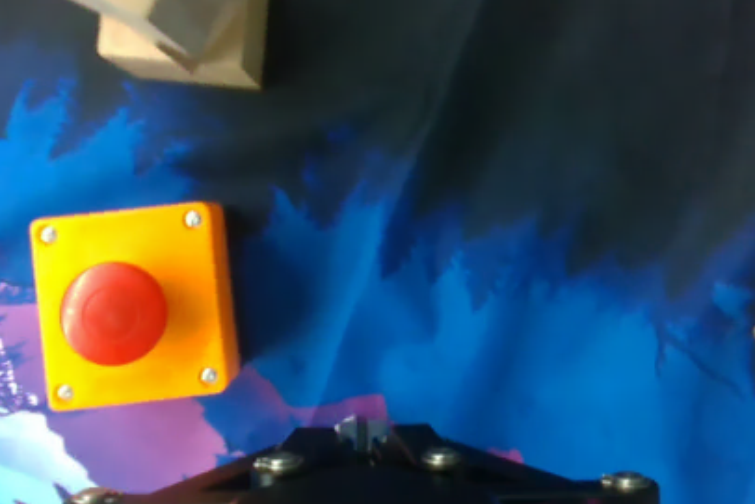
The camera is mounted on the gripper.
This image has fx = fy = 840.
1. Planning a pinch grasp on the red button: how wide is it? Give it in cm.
Approx. 3.8 cm
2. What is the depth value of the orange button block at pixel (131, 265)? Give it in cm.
Approx. 32.4 cm
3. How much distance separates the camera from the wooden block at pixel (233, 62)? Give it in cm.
Approx. 34.6 cm
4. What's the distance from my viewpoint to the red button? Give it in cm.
Approx. 31.8 cm
